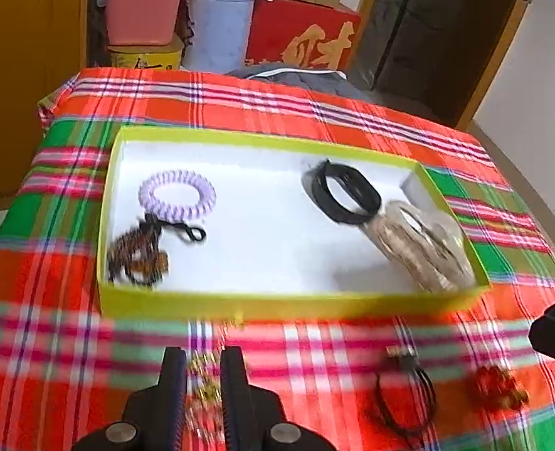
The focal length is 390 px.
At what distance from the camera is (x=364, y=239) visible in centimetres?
30.5

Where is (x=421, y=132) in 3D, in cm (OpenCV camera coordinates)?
(20.3, -12.9, 50.2)

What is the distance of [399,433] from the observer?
199 mm

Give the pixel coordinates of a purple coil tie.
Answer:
[177,192]

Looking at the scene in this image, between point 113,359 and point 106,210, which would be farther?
point 106,210

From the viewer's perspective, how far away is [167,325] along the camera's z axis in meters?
0.207

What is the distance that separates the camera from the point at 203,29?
94.6 centimetres

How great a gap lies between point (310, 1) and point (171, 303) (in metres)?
1.164

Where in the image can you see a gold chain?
[206, 392]

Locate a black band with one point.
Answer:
[340, 192]

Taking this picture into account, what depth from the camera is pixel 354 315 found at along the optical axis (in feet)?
0.805

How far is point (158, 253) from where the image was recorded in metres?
0.228

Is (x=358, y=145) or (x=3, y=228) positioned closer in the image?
(x=3, y=228)

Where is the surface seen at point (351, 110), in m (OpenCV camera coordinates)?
(0.098, -0.146, 0.475)

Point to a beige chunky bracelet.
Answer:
[422, 245]

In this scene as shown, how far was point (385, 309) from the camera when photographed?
0.248 metres

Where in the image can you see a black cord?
(403,392)

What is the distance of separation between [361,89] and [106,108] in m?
1.824

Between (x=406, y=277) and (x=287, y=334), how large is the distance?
4.59 inches

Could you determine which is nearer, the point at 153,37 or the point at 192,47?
the point at 153,37

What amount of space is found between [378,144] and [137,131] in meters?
0.271

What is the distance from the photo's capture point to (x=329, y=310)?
0.233 meters
